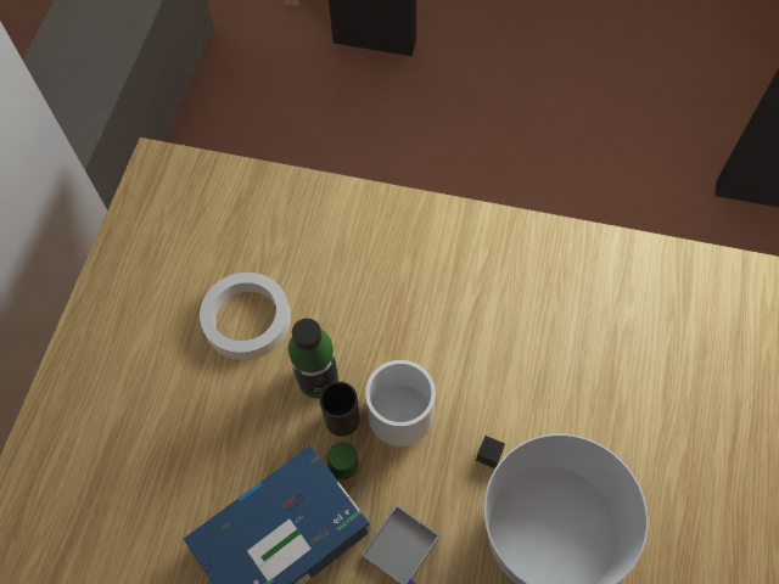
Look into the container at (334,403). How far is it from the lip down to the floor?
Approximately 2.5 inches
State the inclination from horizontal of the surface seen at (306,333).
Approximately 0°
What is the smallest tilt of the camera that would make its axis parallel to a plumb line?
Approximately 27°
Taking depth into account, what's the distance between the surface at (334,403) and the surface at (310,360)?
Approximately 3.7 inches
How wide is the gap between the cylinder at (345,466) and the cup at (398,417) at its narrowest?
Approximately 1.3 inches
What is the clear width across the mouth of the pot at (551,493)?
Approximately 6.1 inches
